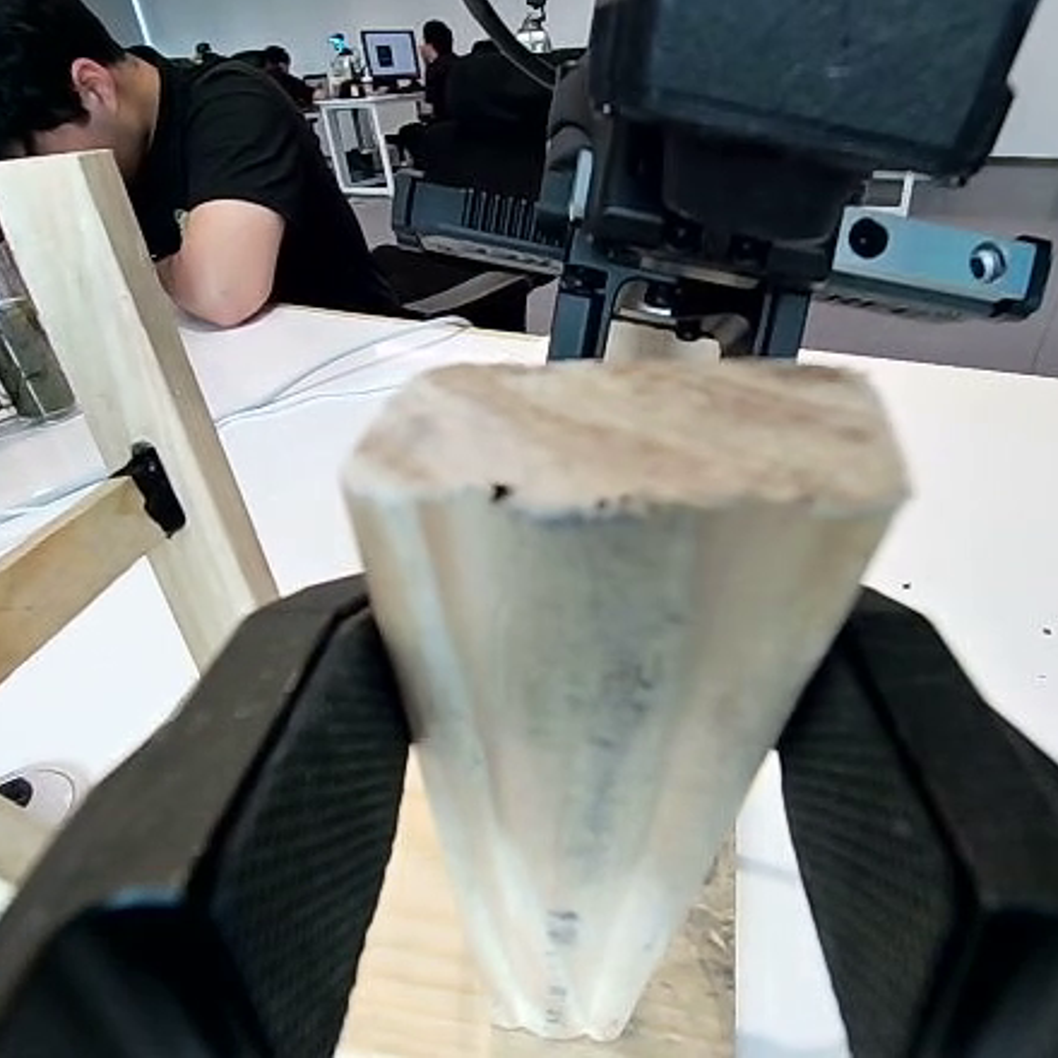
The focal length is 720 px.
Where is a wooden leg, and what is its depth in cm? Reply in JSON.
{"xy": [114, 282], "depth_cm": 18.8}
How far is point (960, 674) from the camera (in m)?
0.067
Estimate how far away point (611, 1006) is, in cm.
14.1
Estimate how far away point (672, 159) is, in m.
0.108
